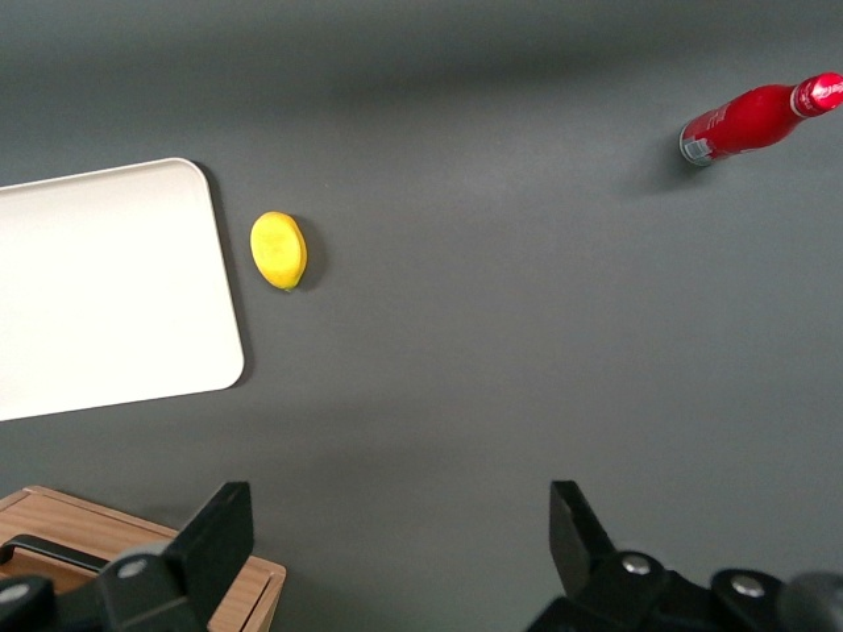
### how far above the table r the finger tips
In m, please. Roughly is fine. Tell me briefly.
I'd estimate 0.44 m.

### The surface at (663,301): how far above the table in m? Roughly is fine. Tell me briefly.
It's 0.00 m up.

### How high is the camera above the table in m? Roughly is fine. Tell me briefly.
It's 0.58 m up.

